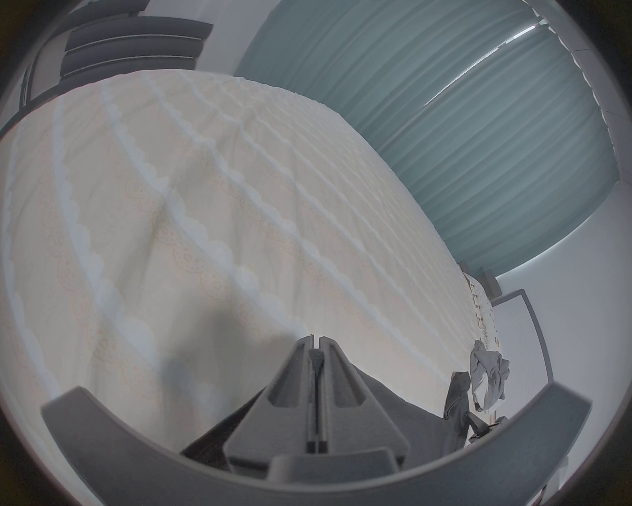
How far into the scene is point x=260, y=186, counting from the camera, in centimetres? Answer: Maybe 18.1 cm.
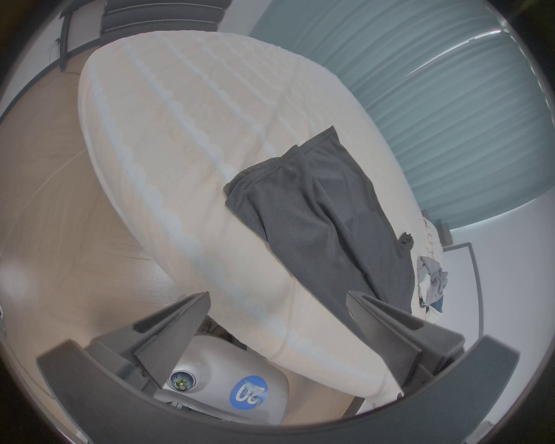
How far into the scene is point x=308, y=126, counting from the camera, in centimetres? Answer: Maybe 26.9 cm.
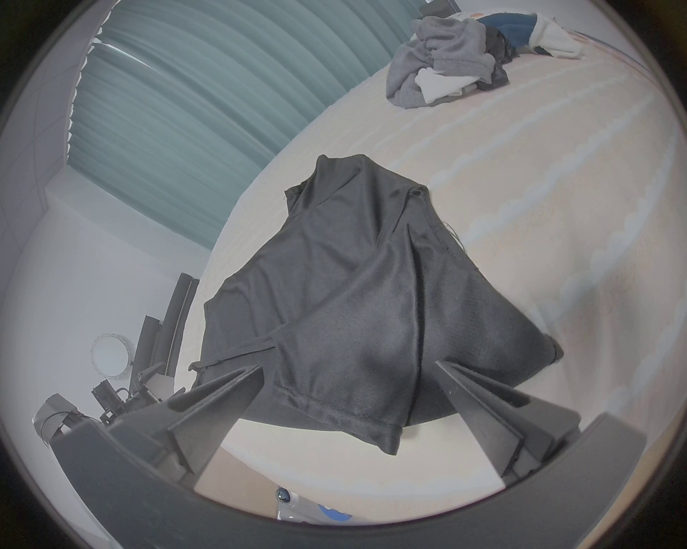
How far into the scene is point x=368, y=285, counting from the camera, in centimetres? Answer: Maybe 16.4 cm.
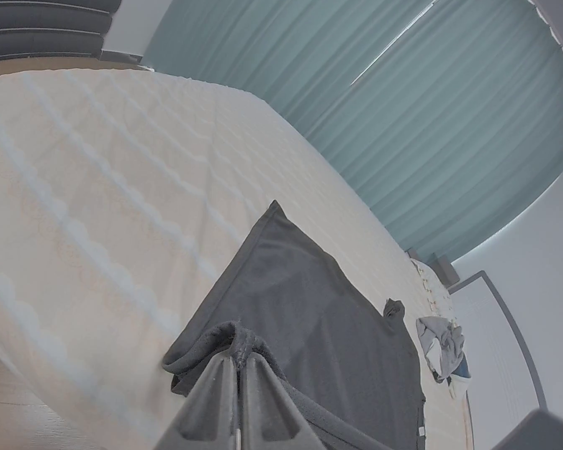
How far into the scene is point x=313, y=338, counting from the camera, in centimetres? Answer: Maybe 26.1 cm.
